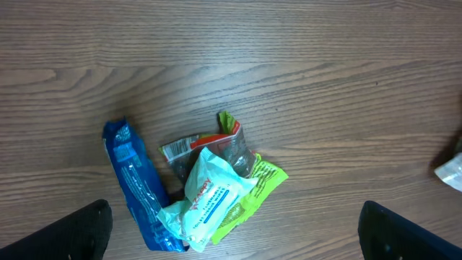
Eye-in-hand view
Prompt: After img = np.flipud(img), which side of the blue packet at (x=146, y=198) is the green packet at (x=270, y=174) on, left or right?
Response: right

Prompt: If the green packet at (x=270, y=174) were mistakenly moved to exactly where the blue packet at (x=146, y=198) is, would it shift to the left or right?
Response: left

